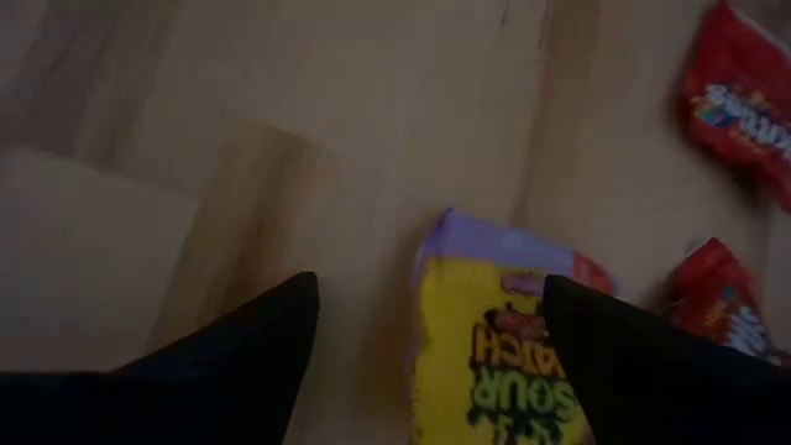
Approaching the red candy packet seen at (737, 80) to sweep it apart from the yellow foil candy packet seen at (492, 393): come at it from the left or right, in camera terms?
left
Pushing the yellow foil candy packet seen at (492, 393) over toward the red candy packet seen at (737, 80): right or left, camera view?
right
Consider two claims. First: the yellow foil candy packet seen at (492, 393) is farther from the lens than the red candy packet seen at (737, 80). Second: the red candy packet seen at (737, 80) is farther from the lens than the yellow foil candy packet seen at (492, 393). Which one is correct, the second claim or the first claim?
the second claim
